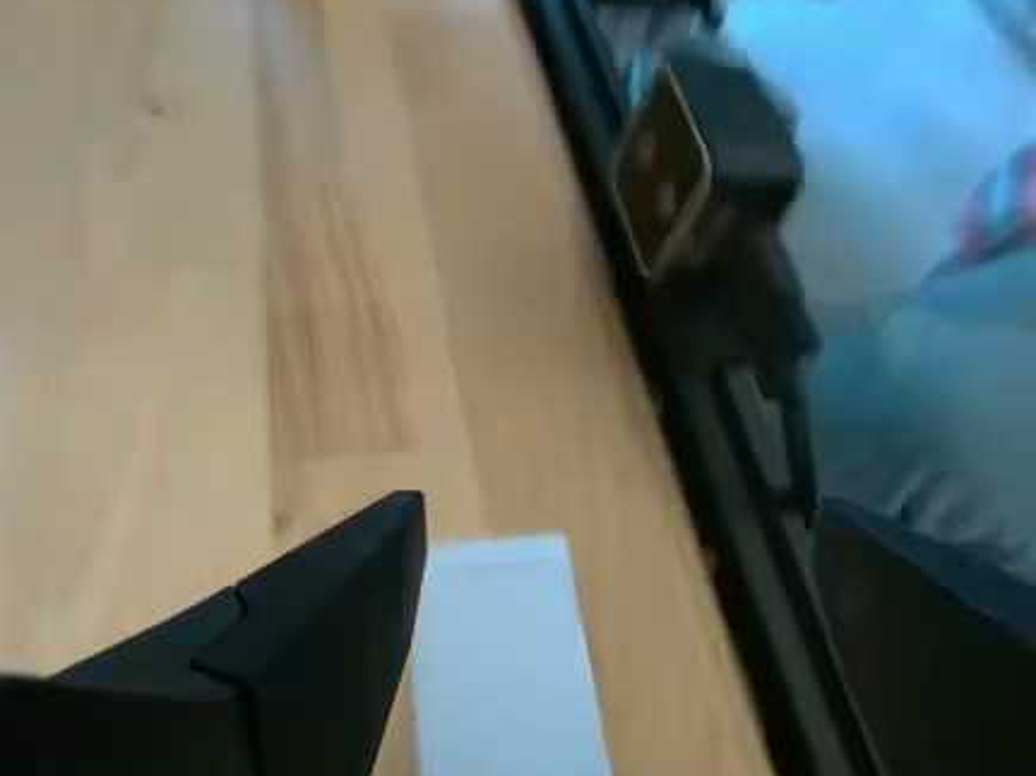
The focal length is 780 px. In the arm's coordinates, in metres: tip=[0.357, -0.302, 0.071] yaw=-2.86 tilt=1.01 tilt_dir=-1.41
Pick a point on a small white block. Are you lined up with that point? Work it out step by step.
Small white block: at (498, 671)
Going straight down, the gripper lands at: (542, 652)
Error right in the image ~ -0.008 m
Error up in the image ~ -0.004 m
Image right, in the arm's axes = (cos(yaw), sin(yaw)) = (cos(-2.86), sin(-2.86)) = (-0.961, -0.278)
Image up, in the arm's axes = (-sin(yaw), cos(yaw)) = (0.278, -0.961)
Move = error right * image right + error up * image up = -0.008 * (-0.961, -0.278) + (-0.004) * (0.278, -0.961) = (0.007, 0.006) m
New position = tip + move = (0.357, -0.302) + (0.007, 0.006) = (0.364, -0.296) m
Length of the move = sqrt(0.007**2 + 0.006**2) = 0.009 m
Lined up (within 0.02 m)? 0.009 < 0.02, so yes
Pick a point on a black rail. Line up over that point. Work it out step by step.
Black rail: at (731, 433)
Going straight down, the gripper lands at: (542, 652)
Error right in the image ~ 0.052 m
Error up in the image ~ 0.063 m
Image right, in the arm's axes = (cos(yaw), sin(yaw)) = (cos(-2.86), sin(-2.86)) = (-0.961, -0.278)
Image up, in the arm's axes = (-sin(yaw), cos(yaw)) = (0.278, -0.961)
Move = error right * image right + error up * image up = 0.052 * (-0.961, -0.278) + 0.063 * (0.278, -0.961) = (-0.032, -0.075) m
New position = tip + move = (0.357, -0.302) + (-0.032, -0.075) = (0.325, -0.377) m
Length of the move = sqrt((-0.032)**2 + (-0.075)**2) = 0.082 m
Lined up before the move (within 0.02 m)? 0.082 >= 0.02, so no
